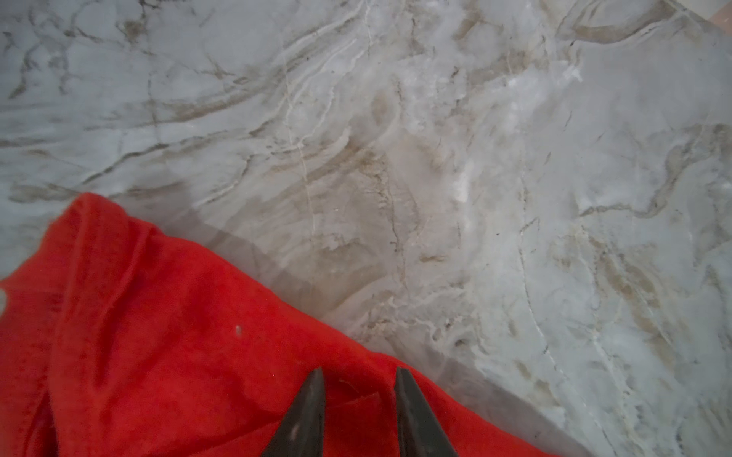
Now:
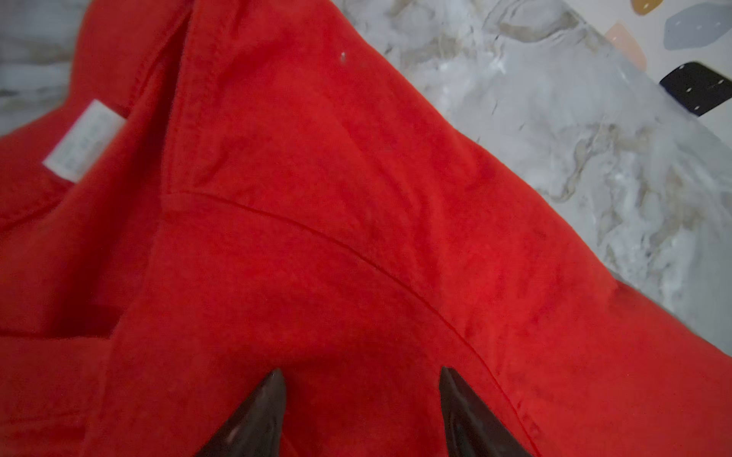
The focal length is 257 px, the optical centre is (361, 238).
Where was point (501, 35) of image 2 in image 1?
[577, 40]
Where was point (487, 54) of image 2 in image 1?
[560, 63]
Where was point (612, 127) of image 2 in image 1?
[719, 128]
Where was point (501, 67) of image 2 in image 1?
[577, 75]
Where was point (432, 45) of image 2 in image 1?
[499, 61]
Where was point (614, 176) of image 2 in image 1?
[720, 185]
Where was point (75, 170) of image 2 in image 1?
moved
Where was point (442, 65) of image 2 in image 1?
[510, 81]
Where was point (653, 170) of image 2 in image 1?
out of view
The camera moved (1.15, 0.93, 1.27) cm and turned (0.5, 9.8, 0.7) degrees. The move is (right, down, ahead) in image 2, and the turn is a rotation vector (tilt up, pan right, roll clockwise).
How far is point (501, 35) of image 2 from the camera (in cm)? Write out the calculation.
In image 1: (577, 40)
Lens distortion: small, but non-square pixels can throw off triangulation
Estimated depth ≈ 16.4 cm
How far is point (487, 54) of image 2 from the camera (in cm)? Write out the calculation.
In image 1: (560, 63)
Lens distortion: small, but non-square pixels can throw off triangulation
Estimated depth ≈ 15.8 cm
